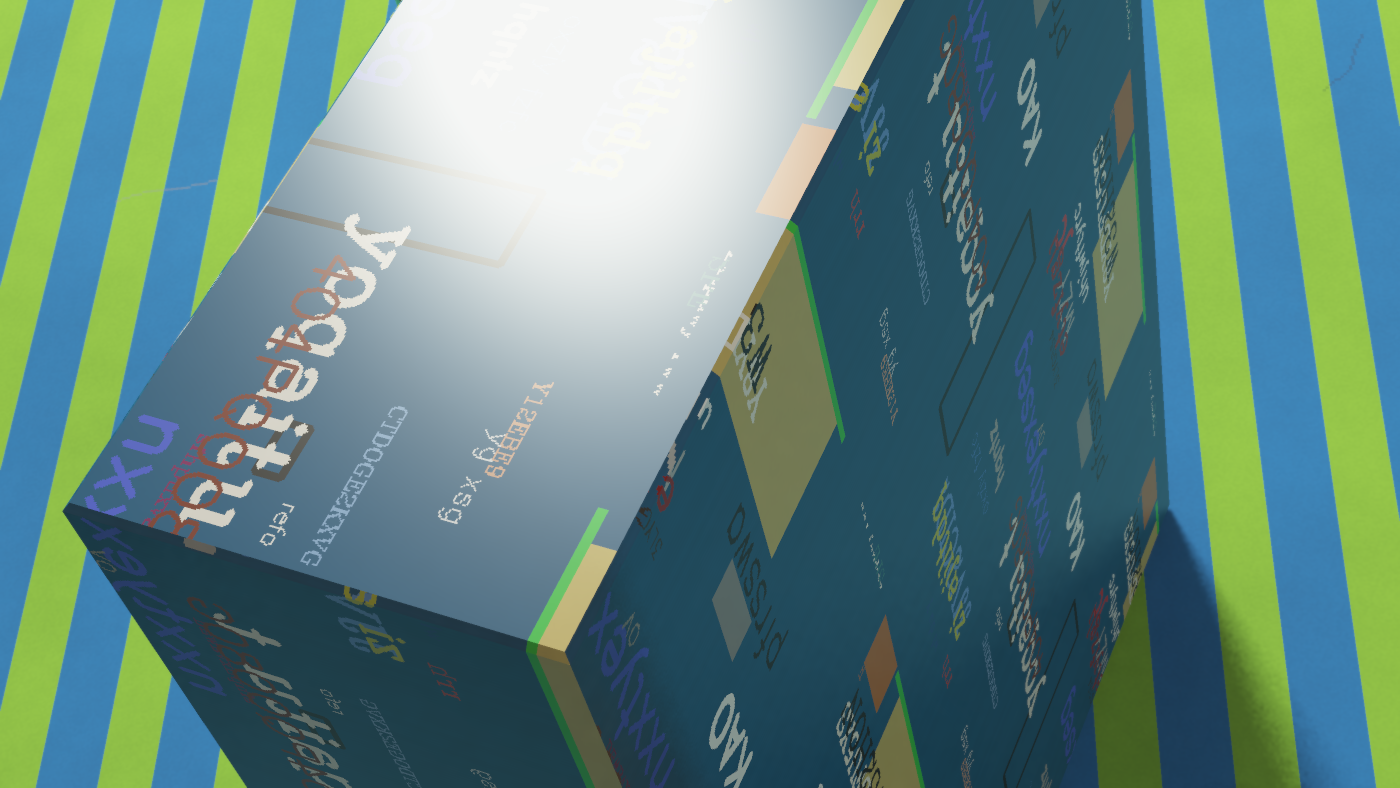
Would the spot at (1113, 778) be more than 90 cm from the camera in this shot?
No
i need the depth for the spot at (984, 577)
About 36.6 cm
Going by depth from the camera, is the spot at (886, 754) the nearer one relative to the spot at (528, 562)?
No
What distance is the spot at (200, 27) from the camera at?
About 60.7 cm
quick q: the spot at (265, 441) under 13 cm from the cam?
No
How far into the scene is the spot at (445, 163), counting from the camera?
About 27.9 cm
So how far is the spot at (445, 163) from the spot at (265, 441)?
About 4.0 cm
